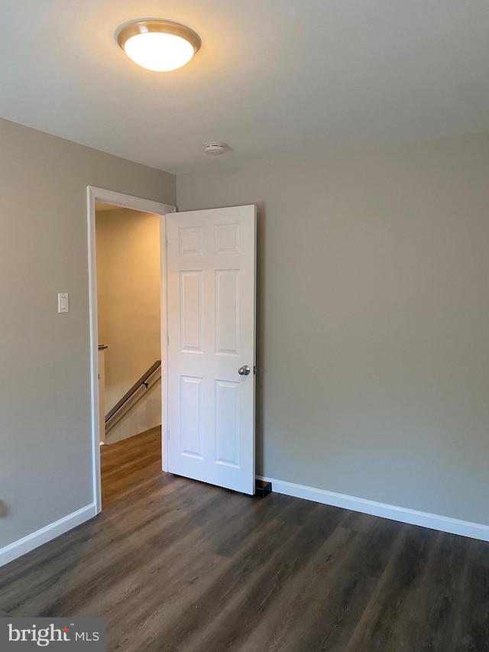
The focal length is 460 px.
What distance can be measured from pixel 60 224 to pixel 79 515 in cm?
185

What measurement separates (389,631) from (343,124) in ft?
8.28

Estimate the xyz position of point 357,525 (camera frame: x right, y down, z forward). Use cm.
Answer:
(74, 129, 297)

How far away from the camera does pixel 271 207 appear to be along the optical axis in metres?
3.32

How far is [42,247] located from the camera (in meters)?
2.65

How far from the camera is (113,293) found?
543 cm

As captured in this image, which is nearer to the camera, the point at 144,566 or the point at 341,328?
the point at 144,566

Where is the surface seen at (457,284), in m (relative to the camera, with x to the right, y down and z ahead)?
(1.28, -0.25, 2.74)

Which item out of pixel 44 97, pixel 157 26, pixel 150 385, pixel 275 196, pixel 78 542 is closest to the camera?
pixel 157 26

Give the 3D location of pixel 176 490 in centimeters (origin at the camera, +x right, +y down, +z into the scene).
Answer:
(-52, 125, 348)

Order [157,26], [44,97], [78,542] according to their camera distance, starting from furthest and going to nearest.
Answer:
[78,542] > [44,97] > [157,26]

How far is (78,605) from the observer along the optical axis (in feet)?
7.16

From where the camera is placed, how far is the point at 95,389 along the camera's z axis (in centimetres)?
305

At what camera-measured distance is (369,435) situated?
3070mm

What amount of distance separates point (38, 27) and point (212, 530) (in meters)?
2.73

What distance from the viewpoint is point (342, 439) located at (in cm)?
317

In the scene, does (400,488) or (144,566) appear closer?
(144,566)

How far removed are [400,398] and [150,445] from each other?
256cm

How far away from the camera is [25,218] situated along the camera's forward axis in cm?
255

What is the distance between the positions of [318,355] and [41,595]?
2118mm

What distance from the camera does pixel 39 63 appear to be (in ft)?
5.97

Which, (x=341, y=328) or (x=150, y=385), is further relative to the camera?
(x=150, y=385)

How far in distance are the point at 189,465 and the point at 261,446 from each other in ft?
2.03
